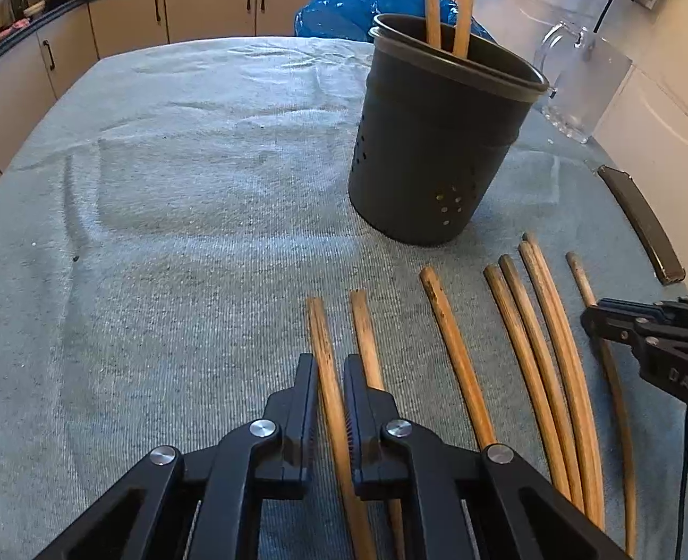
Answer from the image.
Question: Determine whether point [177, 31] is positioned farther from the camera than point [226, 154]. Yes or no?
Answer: Yes.

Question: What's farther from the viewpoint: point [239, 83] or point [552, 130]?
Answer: Point [552, 130].

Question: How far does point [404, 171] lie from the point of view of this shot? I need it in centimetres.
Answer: 13.7 centimeters.

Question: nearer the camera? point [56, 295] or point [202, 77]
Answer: Point [56, 295].

